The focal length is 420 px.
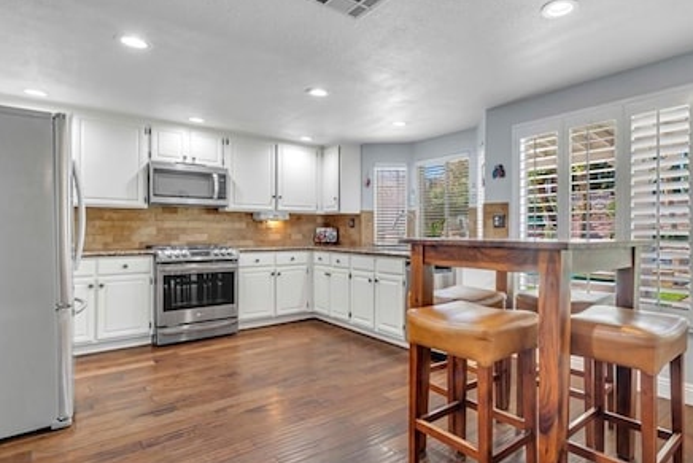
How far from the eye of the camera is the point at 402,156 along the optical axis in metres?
5.49

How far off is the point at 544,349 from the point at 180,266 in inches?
149

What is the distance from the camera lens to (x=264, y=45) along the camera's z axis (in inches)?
107

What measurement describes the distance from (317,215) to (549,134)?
141 inches

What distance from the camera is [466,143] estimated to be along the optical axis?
4.74 m

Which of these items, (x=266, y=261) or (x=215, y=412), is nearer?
(x=215, y=412)

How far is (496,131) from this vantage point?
12.2 feet

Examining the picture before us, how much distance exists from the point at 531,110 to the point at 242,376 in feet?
10.6

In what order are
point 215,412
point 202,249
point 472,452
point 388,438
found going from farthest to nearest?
point 202,249
point 215,412
point 388,438
point 472,452

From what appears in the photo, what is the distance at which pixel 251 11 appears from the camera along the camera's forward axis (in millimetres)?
2301

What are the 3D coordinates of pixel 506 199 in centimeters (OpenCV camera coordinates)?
(146, -29, 359)

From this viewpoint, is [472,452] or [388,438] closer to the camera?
[472,452]

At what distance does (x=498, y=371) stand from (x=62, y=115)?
2.91 m

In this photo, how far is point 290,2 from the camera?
2172mm

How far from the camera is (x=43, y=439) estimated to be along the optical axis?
8.32 ft

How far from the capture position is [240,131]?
507 cm

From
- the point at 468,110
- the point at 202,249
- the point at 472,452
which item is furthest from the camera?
the point at 202,249

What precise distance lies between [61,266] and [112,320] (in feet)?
5.91

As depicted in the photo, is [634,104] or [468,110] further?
[468,110]

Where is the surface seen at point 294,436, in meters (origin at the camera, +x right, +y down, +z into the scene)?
(-0.26, 1.13, 2.37)

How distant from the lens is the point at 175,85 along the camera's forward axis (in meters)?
3.54

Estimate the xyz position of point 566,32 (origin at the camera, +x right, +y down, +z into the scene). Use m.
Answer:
(1.29, -1.16, 2.26)

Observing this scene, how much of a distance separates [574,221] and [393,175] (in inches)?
112
